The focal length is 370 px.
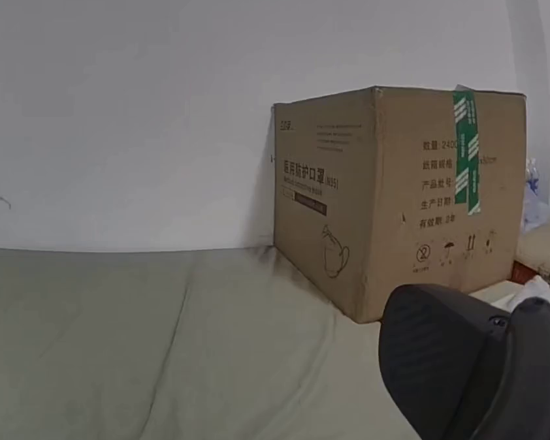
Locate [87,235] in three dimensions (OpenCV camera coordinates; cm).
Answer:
(-61.2, 7.4, 113.4)

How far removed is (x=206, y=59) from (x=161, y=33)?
0.591 feet

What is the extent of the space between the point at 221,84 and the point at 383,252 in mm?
769

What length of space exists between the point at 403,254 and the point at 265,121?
694 millimetres

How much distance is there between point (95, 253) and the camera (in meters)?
1.12

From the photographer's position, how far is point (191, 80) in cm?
113.8

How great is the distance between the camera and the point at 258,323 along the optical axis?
31.49 inches

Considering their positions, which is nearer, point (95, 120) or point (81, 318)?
point (81, 318)

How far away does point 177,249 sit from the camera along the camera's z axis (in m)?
1.25

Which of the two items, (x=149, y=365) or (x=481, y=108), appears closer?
(x=149, y=365)

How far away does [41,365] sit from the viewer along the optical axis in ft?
1.75

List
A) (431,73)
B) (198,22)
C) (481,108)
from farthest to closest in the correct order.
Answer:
(431,73) > (198,22) > (481,108)

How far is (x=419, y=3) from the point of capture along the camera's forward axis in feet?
4.58

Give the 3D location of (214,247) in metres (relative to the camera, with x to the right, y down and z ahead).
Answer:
(-0.207, 0.097, 1.303)

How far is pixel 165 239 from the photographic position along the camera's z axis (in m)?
1.23

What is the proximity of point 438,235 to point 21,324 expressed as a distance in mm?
913

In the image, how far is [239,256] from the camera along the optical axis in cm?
121.0

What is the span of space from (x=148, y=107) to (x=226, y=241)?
537mm

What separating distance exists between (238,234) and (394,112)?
0.75 m

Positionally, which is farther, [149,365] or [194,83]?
[194,83]

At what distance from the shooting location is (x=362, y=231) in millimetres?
801

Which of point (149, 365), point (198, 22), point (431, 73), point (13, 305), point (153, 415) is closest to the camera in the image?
point (153, 415)

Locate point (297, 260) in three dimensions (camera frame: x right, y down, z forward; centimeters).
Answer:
(7.0, 12.4, 114.7)
